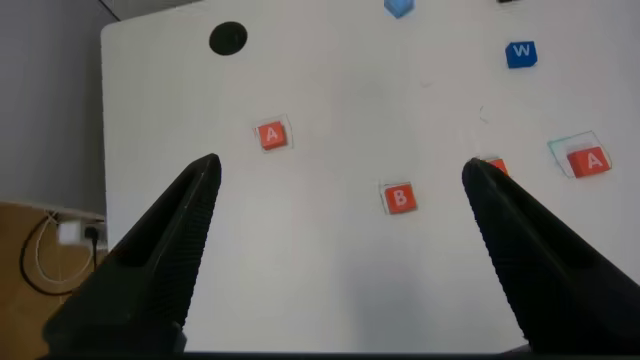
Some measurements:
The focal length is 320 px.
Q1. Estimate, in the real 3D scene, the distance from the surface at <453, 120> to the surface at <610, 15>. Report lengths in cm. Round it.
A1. roughly 26 cm

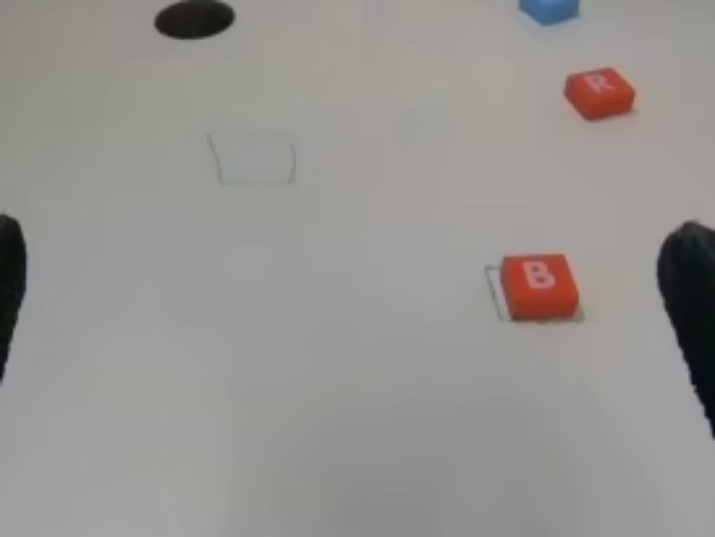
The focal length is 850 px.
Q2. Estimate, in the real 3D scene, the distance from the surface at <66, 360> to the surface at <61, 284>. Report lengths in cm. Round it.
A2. roughly 5 cm

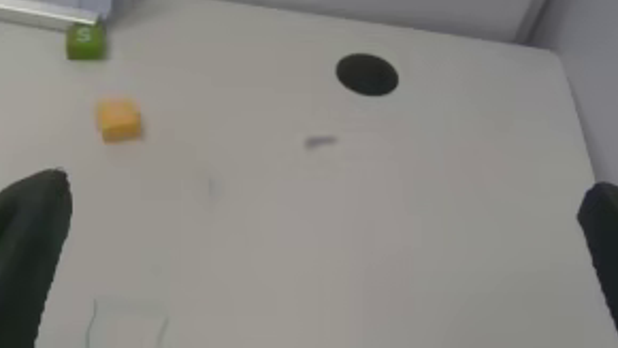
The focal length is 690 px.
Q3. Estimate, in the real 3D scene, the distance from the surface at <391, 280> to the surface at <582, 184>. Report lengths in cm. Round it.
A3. roughly 21 cm

